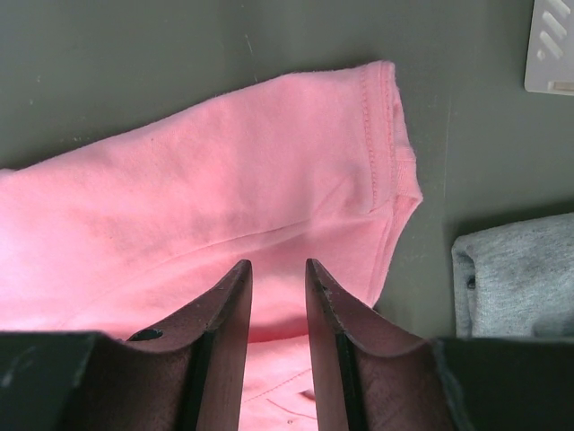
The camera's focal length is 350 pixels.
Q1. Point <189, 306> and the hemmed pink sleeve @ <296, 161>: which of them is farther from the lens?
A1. That would be the hemmed pink sleeve @ <296, 161>.

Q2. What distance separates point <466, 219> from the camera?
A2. 6.5 inches, roughly.

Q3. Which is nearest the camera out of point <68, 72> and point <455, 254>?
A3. Should be point <68, 72>.

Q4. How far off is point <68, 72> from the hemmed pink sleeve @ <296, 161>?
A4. It comes to 4.0 inches.

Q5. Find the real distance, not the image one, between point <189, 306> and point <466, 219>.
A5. My estimate is 5.3 inches.

